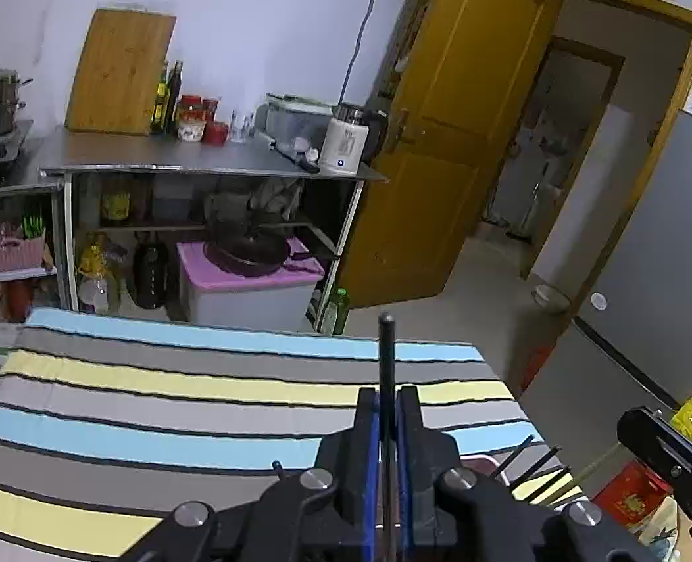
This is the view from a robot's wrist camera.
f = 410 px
**Which of point 56,300 or point 616,194 is the shorter distance from the camera?**
point 56,300

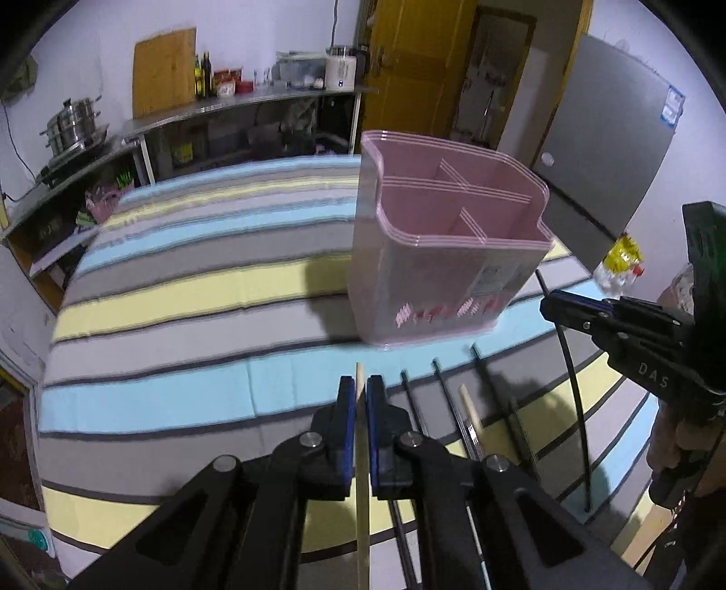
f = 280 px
**Which of point 141,447 or point 544,331 is the shorter distance from the camera?**
point 141,447

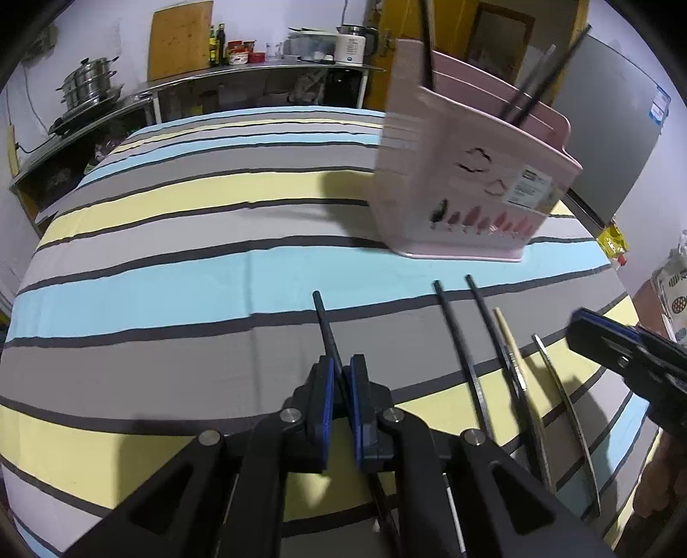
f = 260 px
**Which of point 407,265 or point 221,440 is the shorter distance from the camera?**
point 221,440

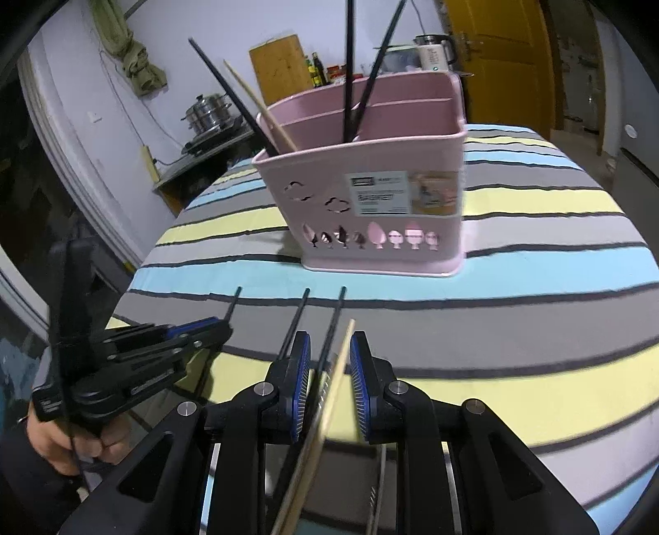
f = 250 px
**Which of point 372,329 or point 216,293 is the shorter distance from the camera?**
point 372,329

